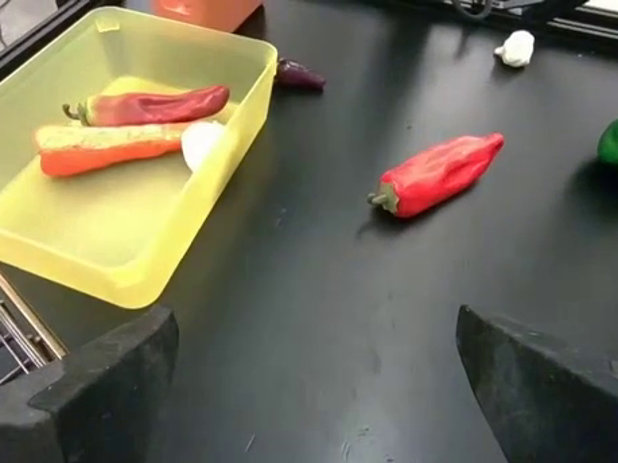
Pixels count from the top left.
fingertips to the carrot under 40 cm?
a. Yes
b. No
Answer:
a
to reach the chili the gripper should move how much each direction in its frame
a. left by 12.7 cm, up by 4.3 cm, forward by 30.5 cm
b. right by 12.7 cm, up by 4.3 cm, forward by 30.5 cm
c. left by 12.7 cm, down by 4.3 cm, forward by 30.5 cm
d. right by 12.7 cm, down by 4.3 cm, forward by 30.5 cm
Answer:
a
